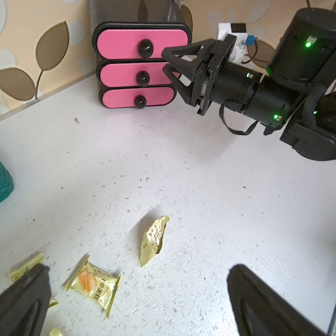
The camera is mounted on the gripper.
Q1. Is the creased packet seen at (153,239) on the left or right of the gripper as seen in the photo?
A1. right

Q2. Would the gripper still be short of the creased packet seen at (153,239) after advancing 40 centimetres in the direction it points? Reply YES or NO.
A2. NO

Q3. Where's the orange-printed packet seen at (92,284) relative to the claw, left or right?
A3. left

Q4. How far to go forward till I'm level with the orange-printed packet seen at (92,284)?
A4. 115 millimetres

